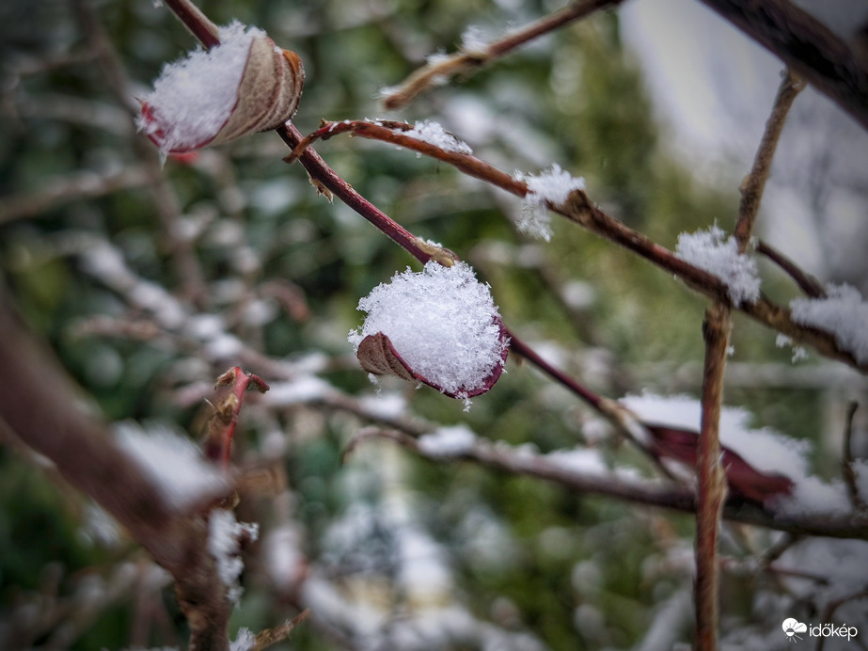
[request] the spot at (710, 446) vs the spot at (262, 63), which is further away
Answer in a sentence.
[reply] The spot at (710, 446) is farther.
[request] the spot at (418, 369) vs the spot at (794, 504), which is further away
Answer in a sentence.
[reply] The spot at (794, 504) is farther.
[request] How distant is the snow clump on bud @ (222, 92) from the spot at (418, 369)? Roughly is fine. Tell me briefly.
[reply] 0.06 meters or so.
